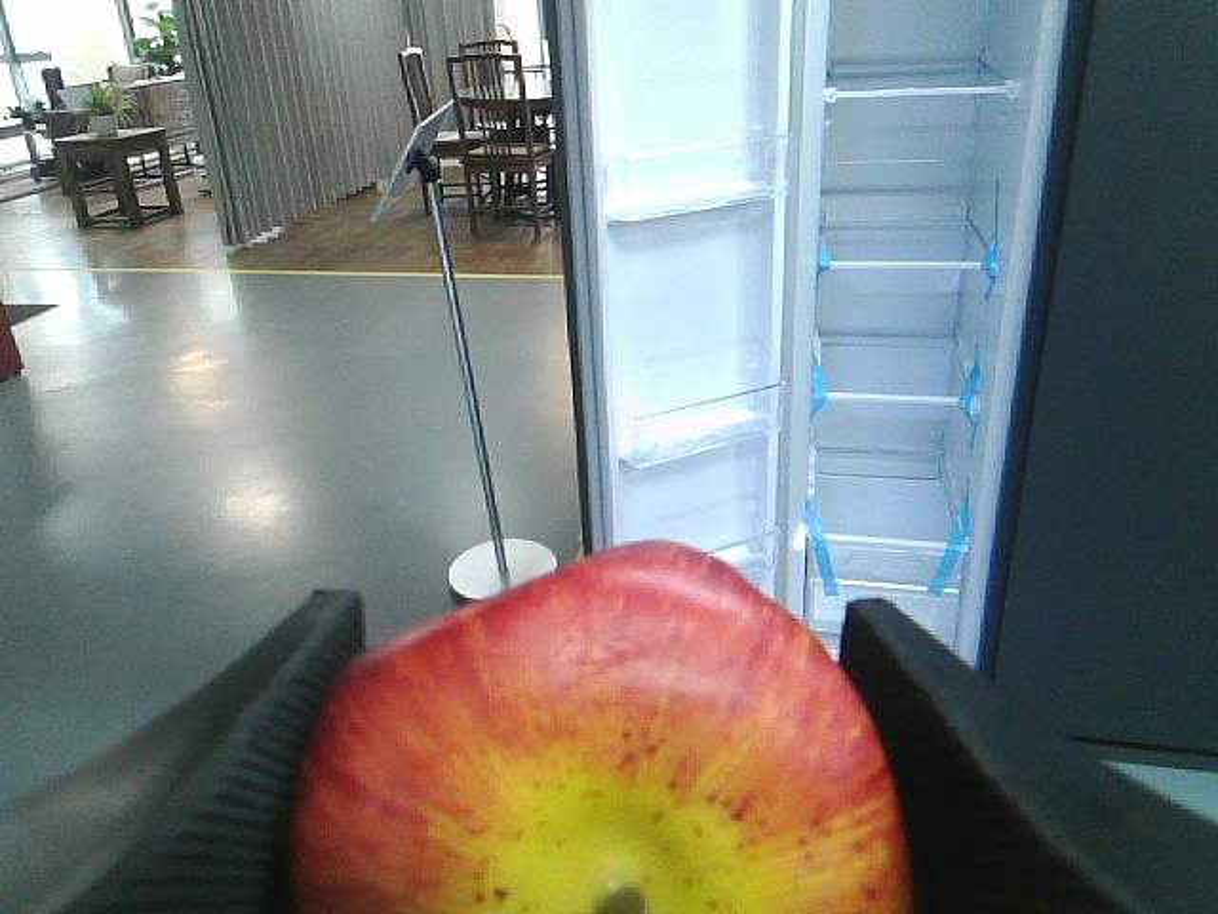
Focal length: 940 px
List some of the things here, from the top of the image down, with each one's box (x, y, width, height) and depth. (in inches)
open refrigerator: [550, 0, 521, 659]; 59.0 in
metal sign stand: [373, 103, 185, 497]; 93.3 in

